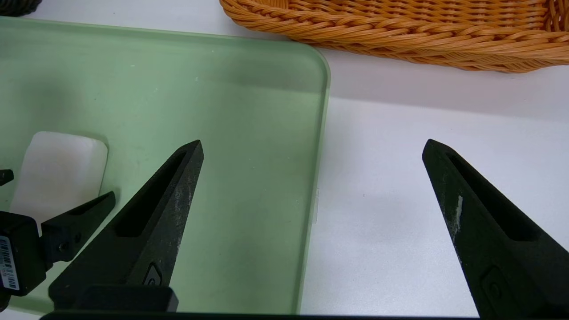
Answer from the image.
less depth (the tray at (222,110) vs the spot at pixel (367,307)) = The spot at pixel (367,307)
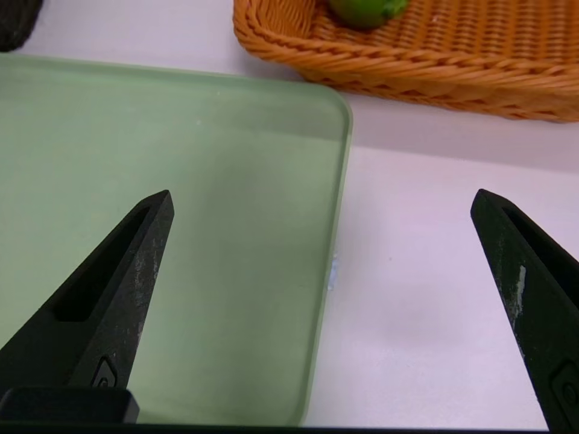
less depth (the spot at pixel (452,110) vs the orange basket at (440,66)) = The orange basket at (440,66)
